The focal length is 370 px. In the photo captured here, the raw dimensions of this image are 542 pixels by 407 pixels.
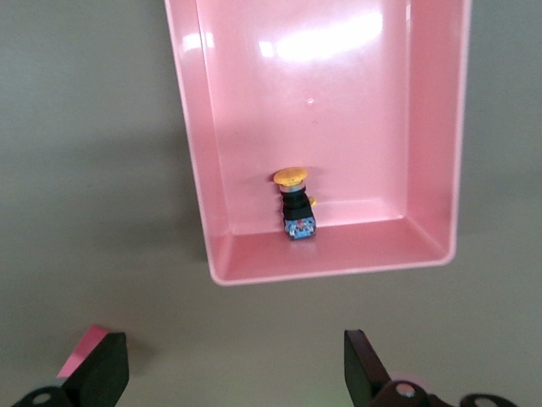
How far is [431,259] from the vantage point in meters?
0.373

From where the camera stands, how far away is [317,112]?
1.358 ft

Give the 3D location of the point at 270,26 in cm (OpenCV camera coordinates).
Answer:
(-0.1, -18.5, 38.3)

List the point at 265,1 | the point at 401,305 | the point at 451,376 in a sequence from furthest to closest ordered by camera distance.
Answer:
the point at 451,376, the point at 401,305, the point at 265,1

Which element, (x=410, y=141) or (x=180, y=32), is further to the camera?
(x=410, y=141)

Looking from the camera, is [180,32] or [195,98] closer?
[180,32]

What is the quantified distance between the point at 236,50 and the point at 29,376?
1.808 ft

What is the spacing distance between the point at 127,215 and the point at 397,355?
16.47 inches

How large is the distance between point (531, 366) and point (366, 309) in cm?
26.3

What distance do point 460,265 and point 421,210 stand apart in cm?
12.6

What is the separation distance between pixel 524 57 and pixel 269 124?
281 mm

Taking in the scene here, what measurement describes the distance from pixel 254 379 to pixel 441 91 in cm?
45.2

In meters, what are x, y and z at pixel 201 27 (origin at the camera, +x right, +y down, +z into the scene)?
(-0.073, -0.186, 0.384)

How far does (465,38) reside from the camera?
0.301 metres

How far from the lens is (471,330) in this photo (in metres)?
0.515

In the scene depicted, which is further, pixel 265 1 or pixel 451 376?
pixel 451 376

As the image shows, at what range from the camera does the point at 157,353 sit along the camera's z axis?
20.61 inches

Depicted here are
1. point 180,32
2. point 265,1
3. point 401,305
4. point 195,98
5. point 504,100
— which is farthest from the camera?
point 401,305

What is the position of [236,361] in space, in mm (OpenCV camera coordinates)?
(-50, 228, 530)

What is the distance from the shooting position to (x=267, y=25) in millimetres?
383

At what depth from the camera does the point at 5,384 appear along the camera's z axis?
0.540 meters

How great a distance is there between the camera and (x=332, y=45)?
39.0 centimetres

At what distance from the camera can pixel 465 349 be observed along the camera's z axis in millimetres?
526
